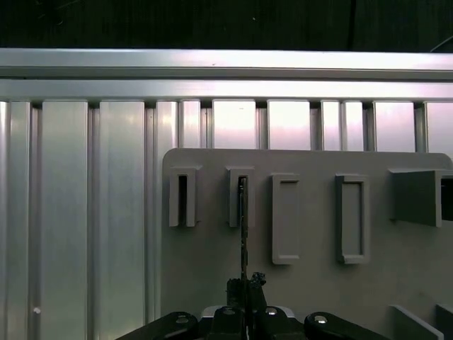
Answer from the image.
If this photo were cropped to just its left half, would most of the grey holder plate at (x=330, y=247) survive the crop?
No
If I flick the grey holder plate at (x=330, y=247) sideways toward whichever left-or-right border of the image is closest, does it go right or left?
Right
